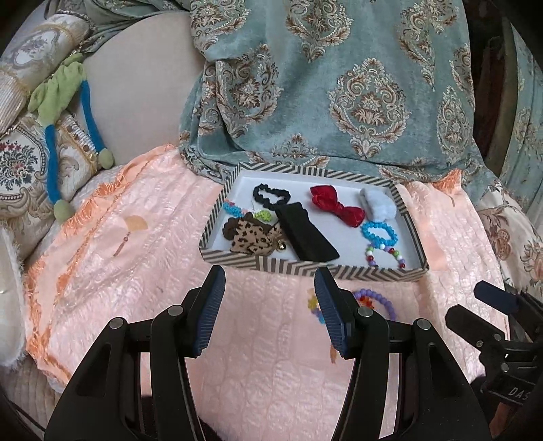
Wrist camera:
Question: Figure out whether pixel (x=307, y=325) or pixel (x=409, y=101) is nearer the camera.
Answer: Pixel (x=307, y=325).

Question: How far from the camera would you say the peach bedspread at (x=136, y=271) is?
Answer: 9.4 inches.

Question: Depth of pixel (x=304, y=132) from the viewer?
Answer: 17.9 inches.

Question: What distance separates pixel (x=316, y=258) from the camera?
Answer: 10.2 inches.

Question: Say which is nearer to the lens: pixel (x=253, y=372) or pixel (x=137, y=160).
Answer: Pixel (x=253, y=372).

